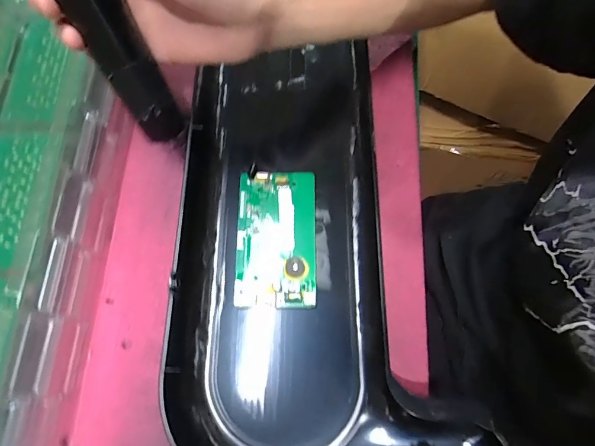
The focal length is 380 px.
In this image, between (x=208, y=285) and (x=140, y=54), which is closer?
(x=140, y=54)

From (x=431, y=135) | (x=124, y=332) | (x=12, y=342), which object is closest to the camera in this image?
(x=12, y=342)

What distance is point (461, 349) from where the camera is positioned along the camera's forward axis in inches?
16.66

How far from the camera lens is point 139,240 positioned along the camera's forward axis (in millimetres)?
303

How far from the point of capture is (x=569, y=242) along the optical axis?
0.319 m

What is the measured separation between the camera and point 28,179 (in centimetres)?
28.4

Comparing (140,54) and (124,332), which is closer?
(140,54)

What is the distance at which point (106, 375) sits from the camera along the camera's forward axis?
0.898ft

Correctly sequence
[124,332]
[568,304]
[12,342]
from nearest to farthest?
[12,342], [124,332], [568,304]

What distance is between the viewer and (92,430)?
0.262 m

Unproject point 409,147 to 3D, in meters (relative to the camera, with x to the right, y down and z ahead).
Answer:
(0.095, -0.064, 0.325)

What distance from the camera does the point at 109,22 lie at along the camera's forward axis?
22.7 cm

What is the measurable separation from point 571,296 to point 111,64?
387 millimetres

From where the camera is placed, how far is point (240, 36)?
0.790ft

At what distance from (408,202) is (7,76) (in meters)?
0.345

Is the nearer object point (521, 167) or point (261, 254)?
point (261, 254)

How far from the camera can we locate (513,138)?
0.633 meters

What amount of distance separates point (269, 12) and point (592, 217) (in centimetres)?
28.6

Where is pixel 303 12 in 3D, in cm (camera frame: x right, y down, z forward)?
(0.4, -13.6, 24.8)

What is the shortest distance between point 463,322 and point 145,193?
369 millimetres

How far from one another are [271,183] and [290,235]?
0.047 m

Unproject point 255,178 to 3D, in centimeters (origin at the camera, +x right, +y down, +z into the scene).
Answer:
(-3.4, -3.6, 31.1)

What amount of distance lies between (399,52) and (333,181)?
149 millimetres
